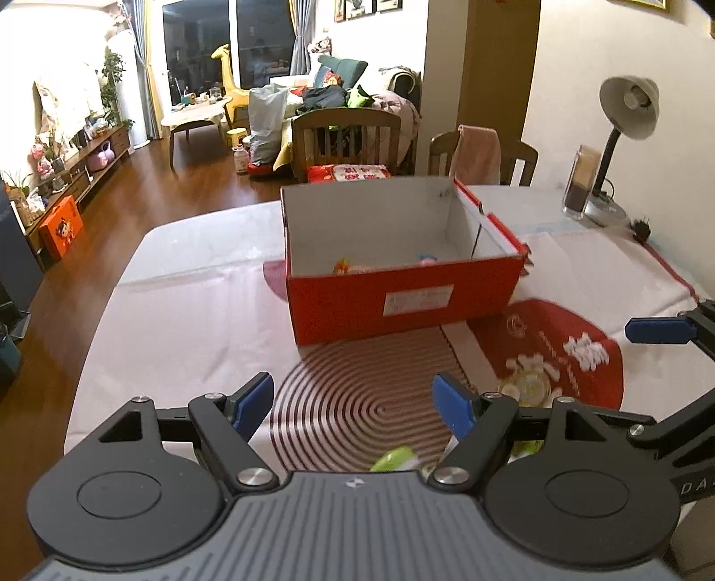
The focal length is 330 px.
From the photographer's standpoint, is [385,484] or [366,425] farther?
[366,425]

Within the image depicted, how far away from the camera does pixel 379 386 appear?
1.142 ft

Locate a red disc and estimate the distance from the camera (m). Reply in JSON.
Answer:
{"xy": [558, 353], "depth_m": 0.373}

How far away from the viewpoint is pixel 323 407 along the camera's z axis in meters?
0.33

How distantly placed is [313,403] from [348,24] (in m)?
3.94

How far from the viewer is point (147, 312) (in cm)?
42.0

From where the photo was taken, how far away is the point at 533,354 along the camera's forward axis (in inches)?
14.74

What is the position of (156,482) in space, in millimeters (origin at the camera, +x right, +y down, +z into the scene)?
(-41, 38, 52)

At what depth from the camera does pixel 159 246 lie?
542 millimetres

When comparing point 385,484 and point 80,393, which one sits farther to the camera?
point 80,393

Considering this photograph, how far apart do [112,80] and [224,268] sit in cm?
439.9

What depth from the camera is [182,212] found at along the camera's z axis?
7.101 feet

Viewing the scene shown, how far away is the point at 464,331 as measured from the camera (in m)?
0.41

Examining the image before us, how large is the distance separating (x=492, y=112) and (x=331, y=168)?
64.11 inches

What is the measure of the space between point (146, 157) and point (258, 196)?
228.7cm

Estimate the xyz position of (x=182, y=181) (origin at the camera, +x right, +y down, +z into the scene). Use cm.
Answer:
(-153.5, -104.3, 259.4)

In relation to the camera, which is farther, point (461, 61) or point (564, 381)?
point (461, 61)

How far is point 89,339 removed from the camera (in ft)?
4.19
